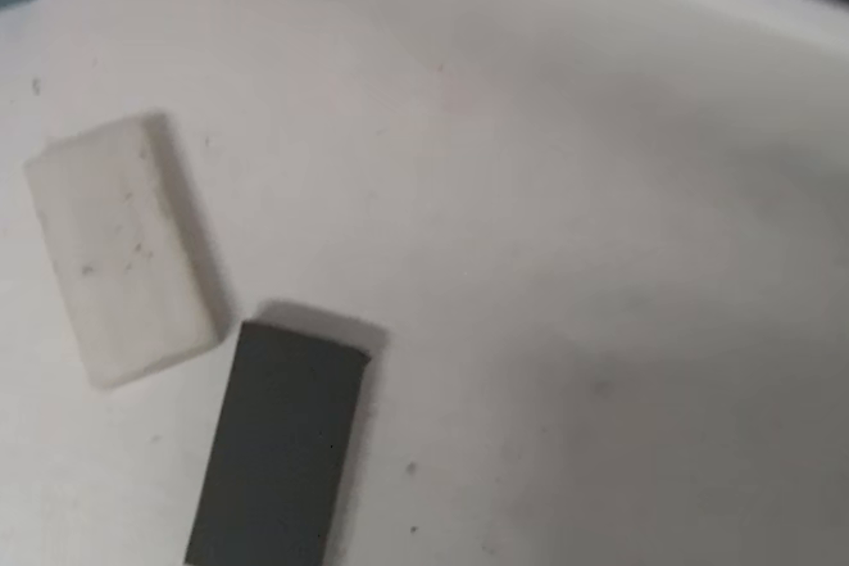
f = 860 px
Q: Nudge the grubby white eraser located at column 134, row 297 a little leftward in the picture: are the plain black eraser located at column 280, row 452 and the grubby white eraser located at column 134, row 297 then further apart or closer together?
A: Further apart
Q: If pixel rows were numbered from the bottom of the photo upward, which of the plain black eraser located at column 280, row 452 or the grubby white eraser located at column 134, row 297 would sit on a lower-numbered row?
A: The plain black eraser
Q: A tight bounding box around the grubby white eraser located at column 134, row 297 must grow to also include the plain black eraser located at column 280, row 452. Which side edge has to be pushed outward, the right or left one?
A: Right
